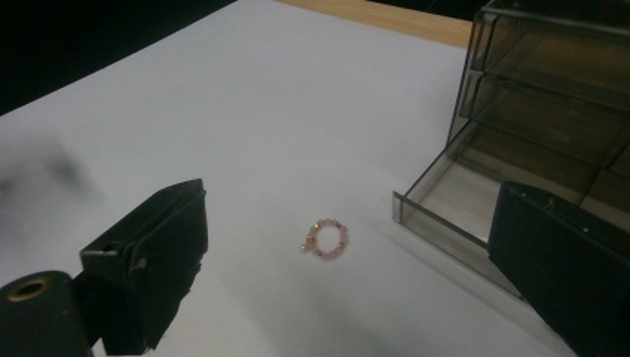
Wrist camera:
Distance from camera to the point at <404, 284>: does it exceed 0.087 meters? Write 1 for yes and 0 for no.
1
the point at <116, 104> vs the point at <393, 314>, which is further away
the point at <116, 104>
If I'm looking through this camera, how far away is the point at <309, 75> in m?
about 0.334 meters
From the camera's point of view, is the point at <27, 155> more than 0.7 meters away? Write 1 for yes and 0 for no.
0
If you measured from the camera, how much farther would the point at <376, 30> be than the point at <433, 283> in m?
about 0.197 meters
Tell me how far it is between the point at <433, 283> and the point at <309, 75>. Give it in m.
about 0.238 meters
